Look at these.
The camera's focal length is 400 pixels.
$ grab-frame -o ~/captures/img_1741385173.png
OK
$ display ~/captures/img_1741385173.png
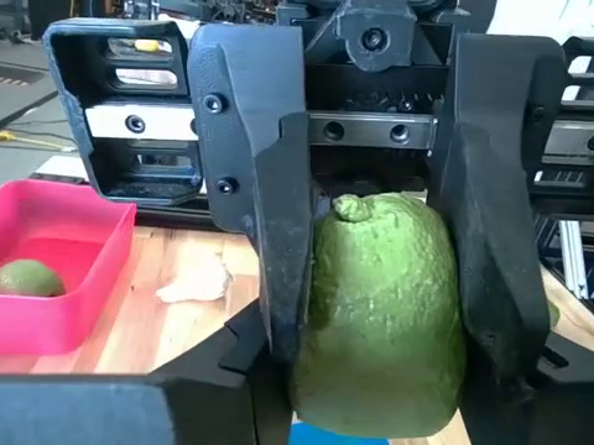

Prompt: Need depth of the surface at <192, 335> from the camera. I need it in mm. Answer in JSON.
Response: {"value_mm": 384}

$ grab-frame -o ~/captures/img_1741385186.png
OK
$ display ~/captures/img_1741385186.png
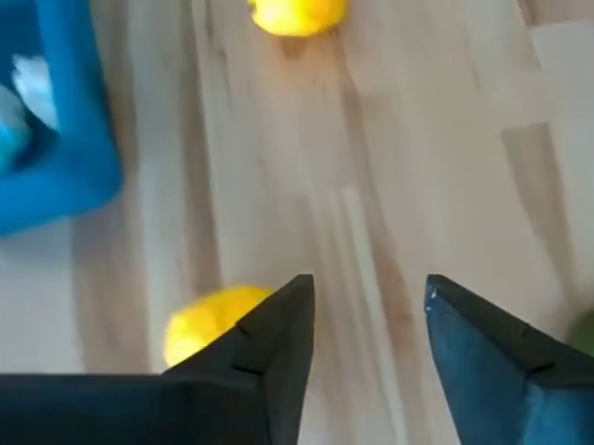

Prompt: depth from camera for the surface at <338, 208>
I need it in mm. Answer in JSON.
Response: {"value_mm": 238}

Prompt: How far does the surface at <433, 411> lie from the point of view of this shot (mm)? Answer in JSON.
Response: {"value_mm": 204}

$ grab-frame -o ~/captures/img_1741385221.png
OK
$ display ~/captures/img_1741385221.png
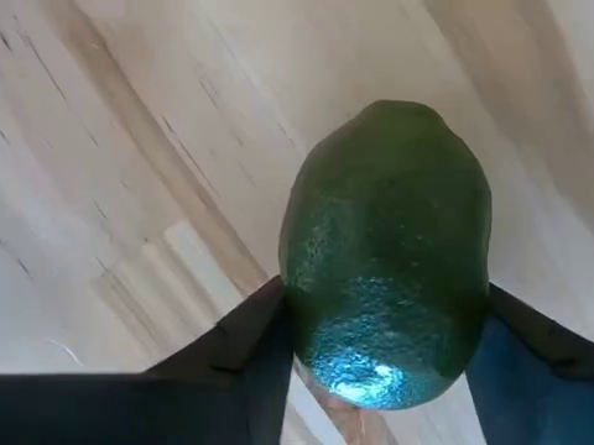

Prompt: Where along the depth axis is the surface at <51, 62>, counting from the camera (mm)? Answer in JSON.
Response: {"value_mm": 121}

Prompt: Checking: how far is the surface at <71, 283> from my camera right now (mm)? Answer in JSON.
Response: {"value_mm": 132}

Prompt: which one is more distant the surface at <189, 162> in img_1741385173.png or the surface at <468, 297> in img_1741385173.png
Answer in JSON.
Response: {"value": "surface at <189, 162> in img_1741385173.png"}

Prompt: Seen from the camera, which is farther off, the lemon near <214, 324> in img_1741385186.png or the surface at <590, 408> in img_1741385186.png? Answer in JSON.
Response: {"value": "lemon near <214, 324> in img_1741385186.png"}

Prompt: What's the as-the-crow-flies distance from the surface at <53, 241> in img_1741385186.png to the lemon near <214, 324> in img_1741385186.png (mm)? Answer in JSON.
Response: {"value_mm": 131}

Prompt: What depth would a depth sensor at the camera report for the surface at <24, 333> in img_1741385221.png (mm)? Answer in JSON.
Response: {"value_mm": 137}

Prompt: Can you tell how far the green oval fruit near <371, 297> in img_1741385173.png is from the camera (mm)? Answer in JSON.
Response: {"value_mm": 76}

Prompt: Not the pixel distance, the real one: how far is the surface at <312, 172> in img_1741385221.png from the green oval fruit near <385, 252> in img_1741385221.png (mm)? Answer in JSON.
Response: {"value_mm": 24}

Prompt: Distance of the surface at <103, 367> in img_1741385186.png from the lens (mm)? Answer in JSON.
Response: {"value_mm": 232}

